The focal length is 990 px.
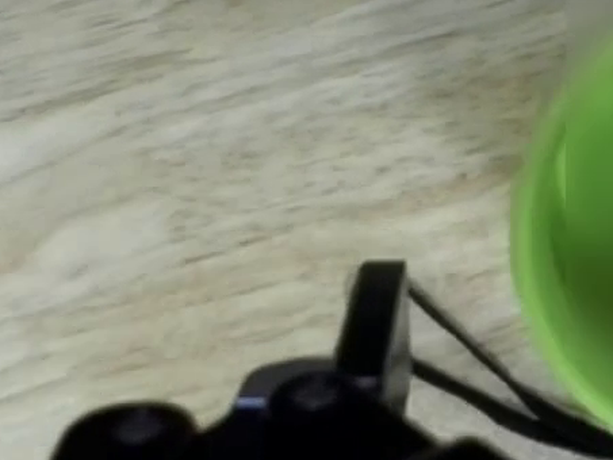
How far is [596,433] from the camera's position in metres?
0.260

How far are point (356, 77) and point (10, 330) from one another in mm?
126

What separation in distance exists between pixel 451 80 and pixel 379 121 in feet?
0.073

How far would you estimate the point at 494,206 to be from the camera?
26.1cm

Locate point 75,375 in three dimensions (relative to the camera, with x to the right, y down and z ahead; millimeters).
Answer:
(-64, 41, 305)

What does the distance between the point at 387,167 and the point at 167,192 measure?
0.062 meters

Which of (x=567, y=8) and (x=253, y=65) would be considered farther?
(x=253, y=65)

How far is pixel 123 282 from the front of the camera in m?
0.293

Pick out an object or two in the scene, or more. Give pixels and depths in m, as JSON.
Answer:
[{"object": "black strap", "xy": [563, 425], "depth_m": 0.264}]

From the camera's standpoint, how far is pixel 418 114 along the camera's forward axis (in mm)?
260

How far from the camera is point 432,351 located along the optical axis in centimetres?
27.5

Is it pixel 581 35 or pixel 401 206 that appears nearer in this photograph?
pixel 581 35

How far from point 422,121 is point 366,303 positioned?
0.416ft

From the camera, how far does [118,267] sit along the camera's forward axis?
0.960ft

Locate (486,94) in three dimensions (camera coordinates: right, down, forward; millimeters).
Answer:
(47, -35, 254)

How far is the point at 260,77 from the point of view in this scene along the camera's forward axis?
268mm

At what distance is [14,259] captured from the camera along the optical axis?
300mm
